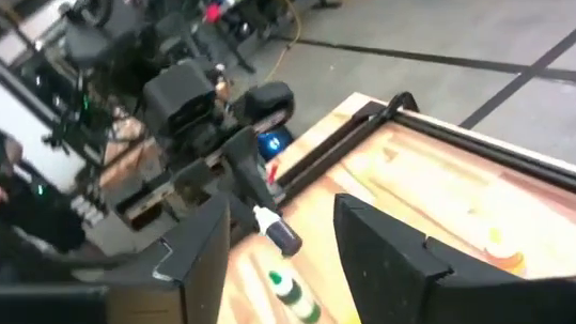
Question: Give the lateral move that would center the gripper on the bottle at <294, 298>. Tell me briefly.
Answer: Close to 4.4cm right.

Question: Looking down the gripper's axis, how far ahead of the tips is the bottle at <294, 298>? Tell me briefly.
Answer: That'd be 28.9cm.

Question: Seen from my wrist camera, is the bottle at <294, 298> above or below my line, and how far? Tell me briefly.
Answer: Roughly 30.9cm down.

